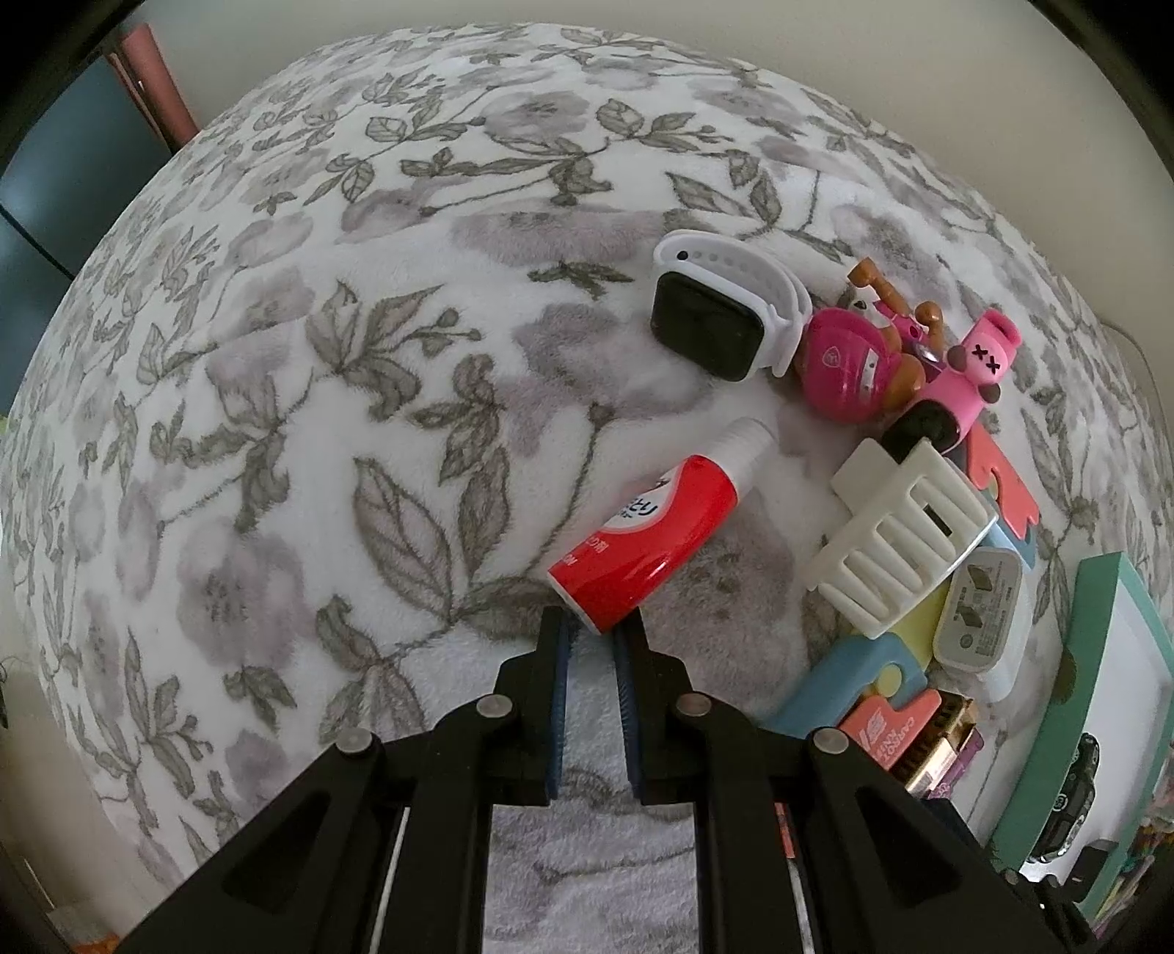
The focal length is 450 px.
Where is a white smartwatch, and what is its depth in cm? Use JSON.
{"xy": [731, 310], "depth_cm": 11.7}
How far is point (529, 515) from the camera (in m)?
0.134
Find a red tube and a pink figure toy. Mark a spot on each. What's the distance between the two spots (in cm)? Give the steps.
Red tube: at (605, 577), depth ≈ 10.7 cm
Pink figure toy: at (952, 402), depth ≈ 9.1 cm
Gap in the image plane ≈ 10.5 cm
Depth gap = 10.7 - 9.1 = 1.6 cm
Distance = sqrt(gap in the image plane^2 + depth gap^2) = sqrt(10.5^2 + 1.6^2) = 10.6 cm
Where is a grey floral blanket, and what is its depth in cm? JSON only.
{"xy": [356, 369], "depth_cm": 14.5}
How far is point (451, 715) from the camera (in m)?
0.075
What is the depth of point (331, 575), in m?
0.129
